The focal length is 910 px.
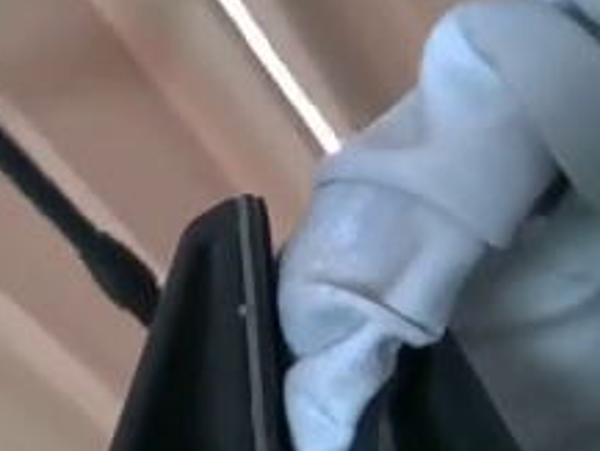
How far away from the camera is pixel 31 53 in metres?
0.811

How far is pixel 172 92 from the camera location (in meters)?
0.878

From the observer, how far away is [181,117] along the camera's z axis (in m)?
0.904

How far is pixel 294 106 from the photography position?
848 millimetres

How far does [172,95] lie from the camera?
0.882m

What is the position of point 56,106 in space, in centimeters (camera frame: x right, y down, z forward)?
(-23.1, -11.2, 84.7)

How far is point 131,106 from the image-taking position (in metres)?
0.878

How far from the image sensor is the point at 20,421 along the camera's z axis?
3.854ft

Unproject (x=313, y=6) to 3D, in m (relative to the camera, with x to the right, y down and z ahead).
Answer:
(0.008, -0.187, 0.794)

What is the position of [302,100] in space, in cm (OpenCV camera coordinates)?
(-0.1, -11.4, 84.3)

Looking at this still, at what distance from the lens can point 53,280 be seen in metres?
0.997

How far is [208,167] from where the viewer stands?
3.099 ft
